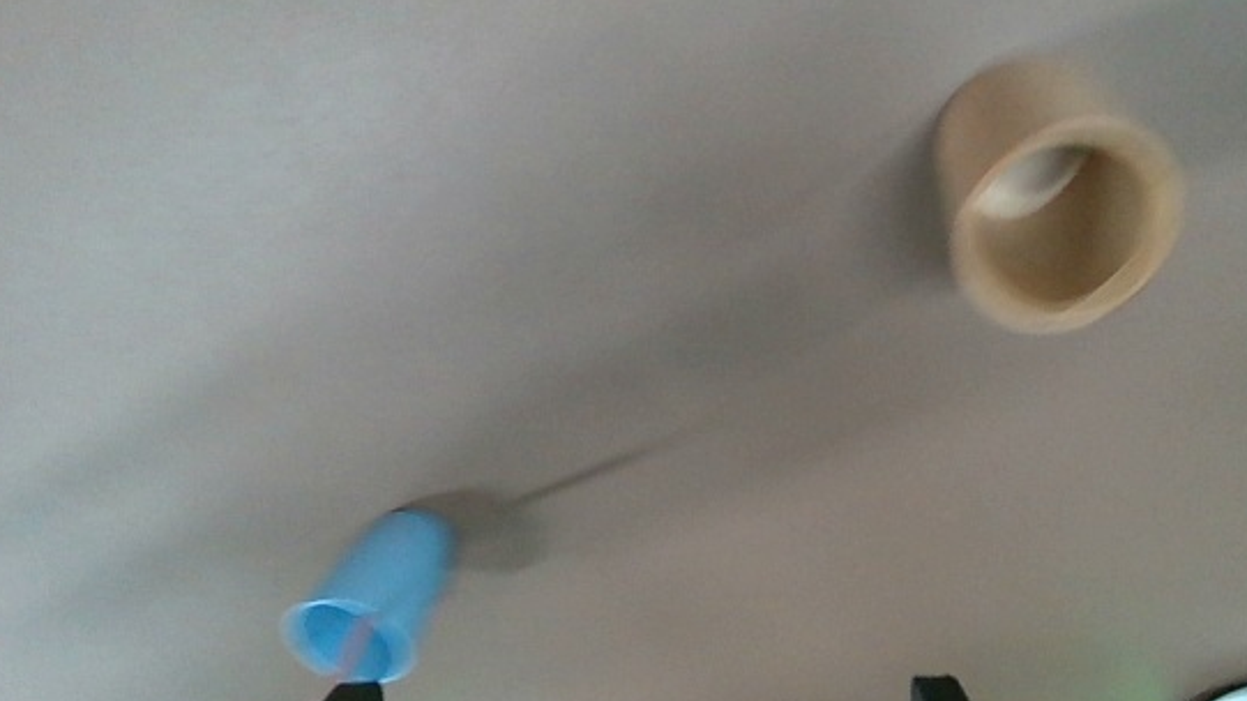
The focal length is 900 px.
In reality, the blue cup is 7 centimetres wide.
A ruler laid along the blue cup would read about 13 centimetres.
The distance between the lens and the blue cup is 58 centimetres.
